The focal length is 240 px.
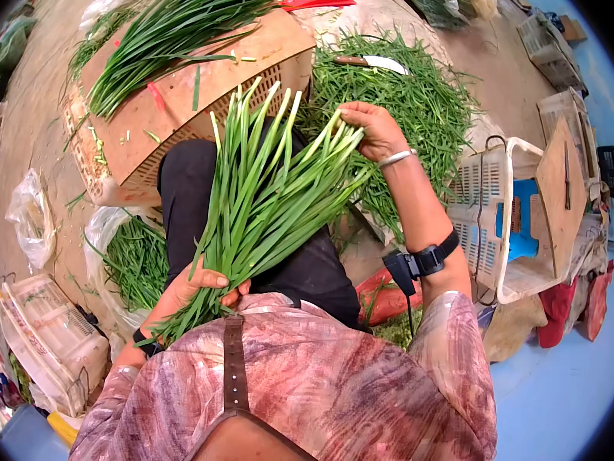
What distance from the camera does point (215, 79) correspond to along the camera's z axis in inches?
12.75

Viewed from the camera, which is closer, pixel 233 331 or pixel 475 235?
pixel 233 331

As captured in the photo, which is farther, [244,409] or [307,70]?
[307,70]

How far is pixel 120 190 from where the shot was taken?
0.39m

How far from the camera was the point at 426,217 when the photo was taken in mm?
284

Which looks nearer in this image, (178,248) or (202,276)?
(202,276)

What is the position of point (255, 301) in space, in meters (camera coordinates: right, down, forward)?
(-0.073, 0.103, 0.323)

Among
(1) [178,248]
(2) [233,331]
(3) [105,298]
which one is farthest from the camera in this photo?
(3) [105,298]

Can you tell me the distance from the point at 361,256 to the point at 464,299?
0.57 m

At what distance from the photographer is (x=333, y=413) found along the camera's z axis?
0.488ft

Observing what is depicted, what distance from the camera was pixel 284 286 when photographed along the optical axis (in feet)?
1.16

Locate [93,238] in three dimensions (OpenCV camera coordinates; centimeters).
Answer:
(-72.7, 2.6, 55.4)

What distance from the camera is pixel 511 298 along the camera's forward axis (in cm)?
49.6

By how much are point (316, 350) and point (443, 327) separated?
0.447ft

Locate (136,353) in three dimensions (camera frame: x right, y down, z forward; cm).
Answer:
(-24.2, 17.8, 23.7)

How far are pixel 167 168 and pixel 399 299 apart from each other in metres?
0.85

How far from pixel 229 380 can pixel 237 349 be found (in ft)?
0.13

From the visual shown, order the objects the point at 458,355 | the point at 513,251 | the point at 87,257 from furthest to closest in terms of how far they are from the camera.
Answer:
the point at 513,251
the point at 87,257
the point at 458,355

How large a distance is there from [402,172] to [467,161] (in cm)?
57.4

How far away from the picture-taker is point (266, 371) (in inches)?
7.30

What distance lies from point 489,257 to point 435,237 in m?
0.48

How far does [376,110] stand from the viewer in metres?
0.31

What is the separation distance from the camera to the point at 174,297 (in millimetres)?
298
